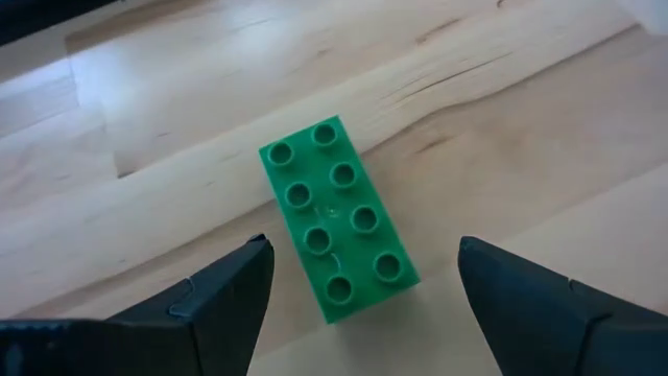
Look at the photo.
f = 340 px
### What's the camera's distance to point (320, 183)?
around 0.112 meters

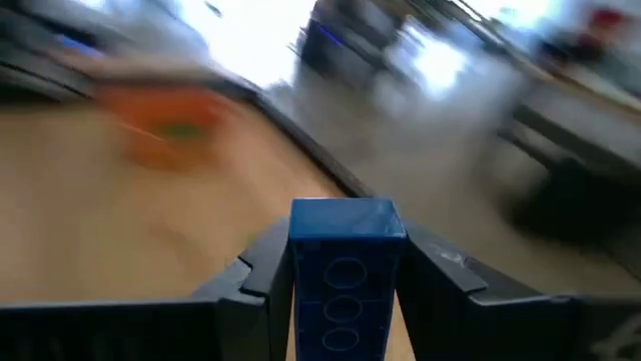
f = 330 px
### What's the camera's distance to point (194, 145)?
around 0.455 meters

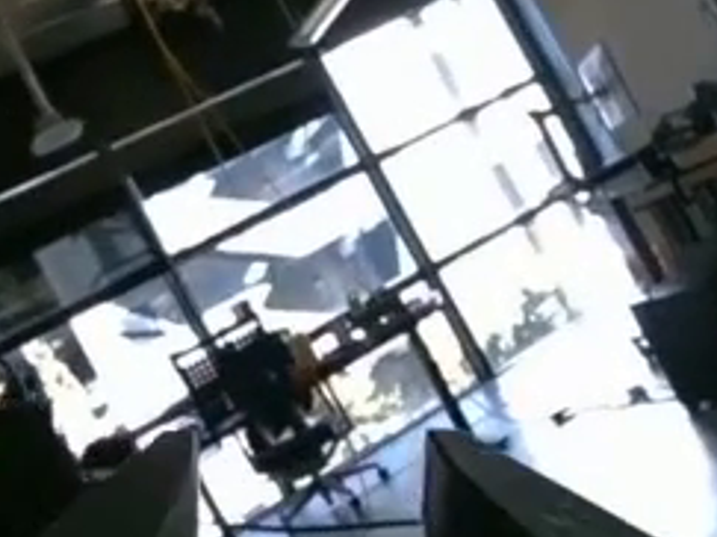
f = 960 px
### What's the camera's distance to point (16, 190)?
around 4.168 meters

